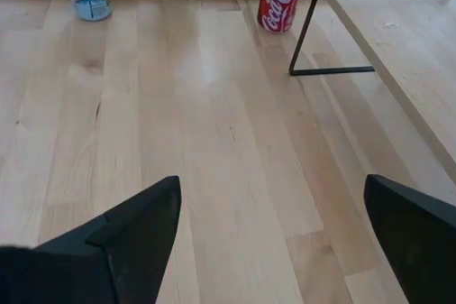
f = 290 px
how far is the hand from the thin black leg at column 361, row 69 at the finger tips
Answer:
445 mm
